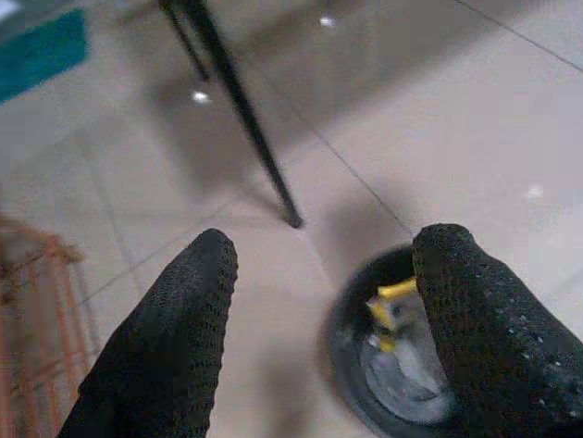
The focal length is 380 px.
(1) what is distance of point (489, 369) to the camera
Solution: 6.3 cm.
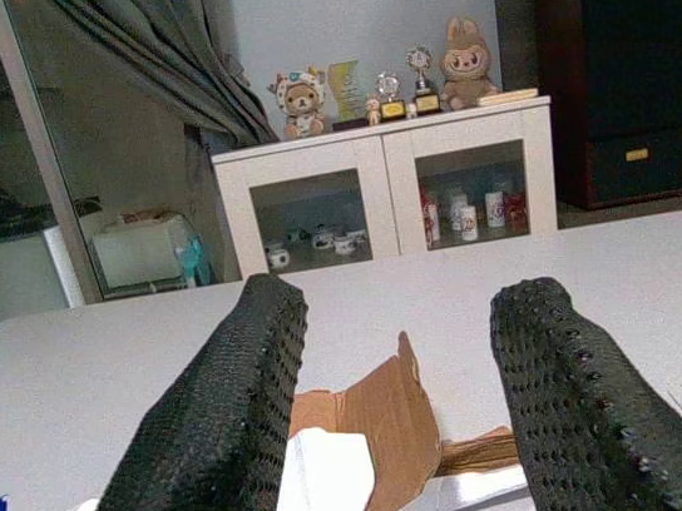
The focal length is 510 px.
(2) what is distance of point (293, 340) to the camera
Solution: 9.5 cm.
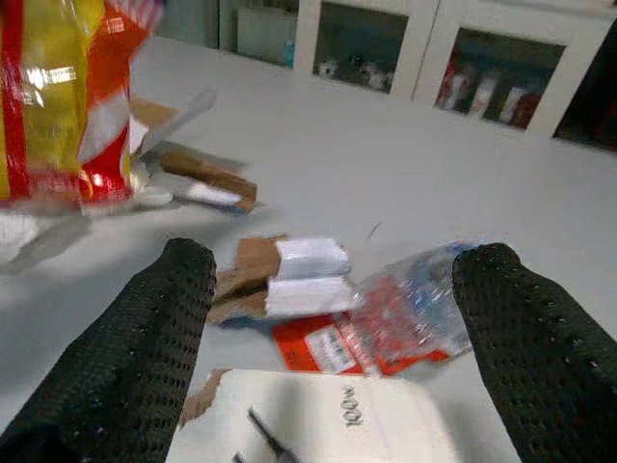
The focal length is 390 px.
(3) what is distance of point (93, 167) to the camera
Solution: 23.3 cm.
